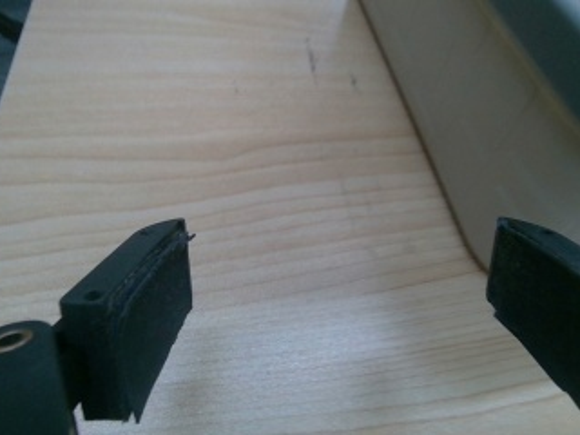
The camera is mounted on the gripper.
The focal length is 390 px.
**Question:** Tell me the depth offset from the spot at pixel (44, 49) to the spot at pixel (6, 66).
A) 478 mm
B) 799 mm
**Answer:** B

**Question:** What is the true 3D distance from the spot at pixel (220, 142) to the spot at pixel (555, 96)?
A) 69 mm
B) 38 mm
C) 128 mm
**Answer:** C

**Question:** Which object has the greater depth, the spot at pixel (555, 96) or the spot at pixel (477, 218)?
A) the spot at pixel (477, 218)
B) the spot at pixel (555, 96)
**Answer:** A

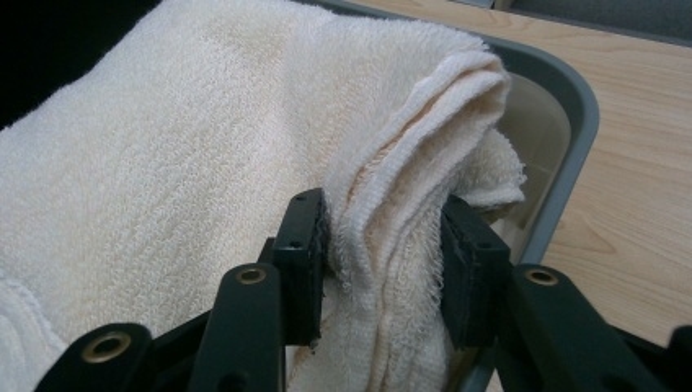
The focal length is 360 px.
**Question:** Tell me the depth offset from the spot at pixel (498, 250) to the spot at pixel (599, 276).
A) 103 mm
B) 741 mm
C) 384 mm
D) 199 mm
**Answer:** A

**Question:** What is the true 3D distance from the spot at pixel (599, 276) to the spot at pixel (617, 169)?
A) 73 mm
B) 47 mm
**Answer:** A

**Question:** Which object has the greater depth, the spot at pixel (541, 216) or the spot at pixel (603, 177)?
A) the spot at pixel (603, 177)
B) the spot at pixel (541, 216)
**Answer:** A

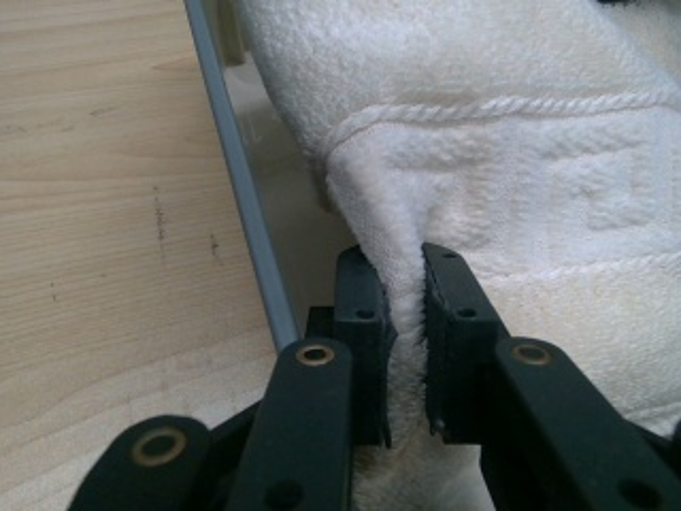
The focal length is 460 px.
**Question:** What is the true 3D distance from the spot at pixel (84, 96) to the spot at pixel (98, 314)?
A) 122 mm
B) 257 mm
**Answer:** A

**Question:** Which object has the greater depth, the spot at pixel (416, 73) or the spot at pixel (52, 67)?
A) the spot at pixel (416, 73)
B) the spot at pixel (52, 67)
**Answer:** B

